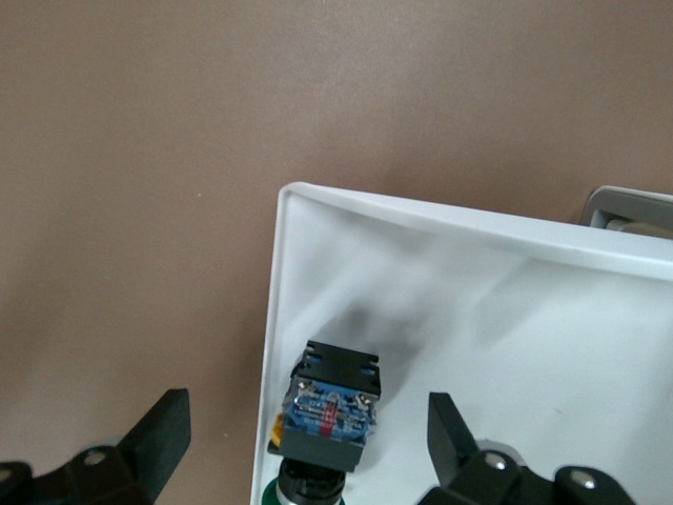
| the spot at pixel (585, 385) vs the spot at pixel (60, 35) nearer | the spot at pixel (585, 385) |
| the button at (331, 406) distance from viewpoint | 16.2 centimetres |
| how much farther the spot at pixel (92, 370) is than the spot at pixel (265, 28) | 7.0 centimetres |
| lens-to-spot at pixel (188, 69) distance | 22.1 centimetres |
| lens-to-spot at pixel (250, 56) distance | 21.7 centimetres |
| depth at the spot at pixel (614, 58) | 20.7 centimetres |
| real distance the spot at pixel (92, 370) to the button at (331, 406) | 21.0 centimetres |
